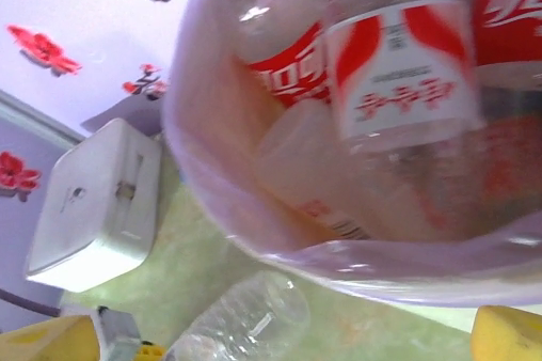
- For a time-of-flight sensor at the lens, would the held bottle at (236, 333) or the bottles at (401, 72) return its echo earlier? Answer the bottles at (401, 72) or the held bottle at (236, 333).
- The bottles
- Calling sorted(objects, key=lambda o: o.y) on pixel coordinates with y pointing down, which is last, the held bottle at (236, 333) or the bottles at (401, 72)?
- The held bottle
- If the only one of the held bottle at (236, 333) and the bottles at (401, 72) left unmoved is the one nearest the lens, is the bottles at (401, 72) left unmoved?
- Yes
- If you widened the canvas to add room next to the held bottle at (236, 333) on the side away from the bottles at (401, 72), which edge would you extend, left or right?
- Left
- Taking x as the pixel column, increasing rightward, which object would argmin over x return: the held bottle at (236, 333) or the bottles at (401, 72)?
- The held bottle
